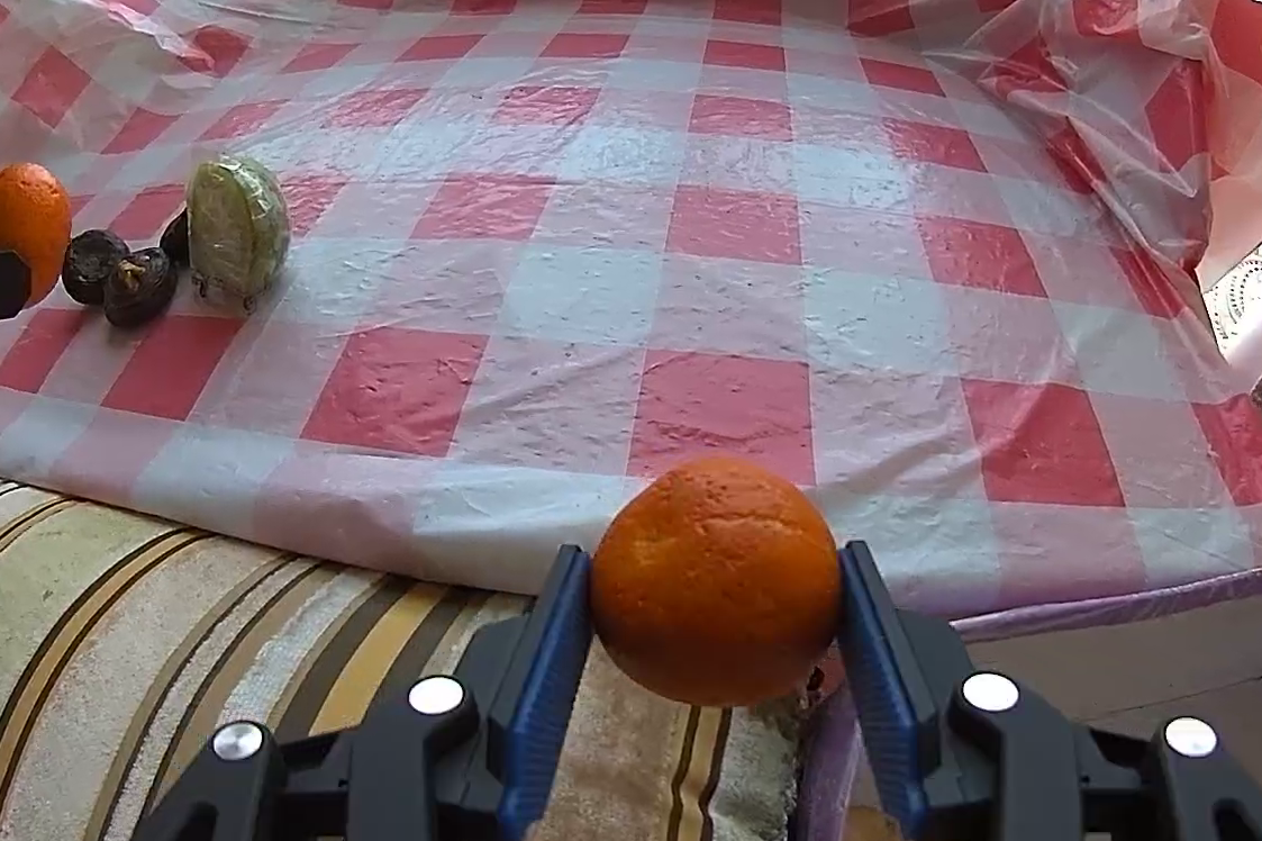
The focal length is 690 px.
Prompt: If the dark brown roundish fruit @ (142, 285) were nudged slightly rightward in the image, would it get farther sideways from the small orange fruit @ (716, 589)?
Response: no

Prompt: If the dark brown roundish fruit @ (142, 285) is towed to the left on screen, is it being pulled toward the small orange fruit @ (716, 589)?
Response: no

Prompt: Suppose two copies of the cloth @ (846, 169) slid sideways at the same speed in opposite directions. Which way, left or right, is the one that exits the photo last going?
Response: left

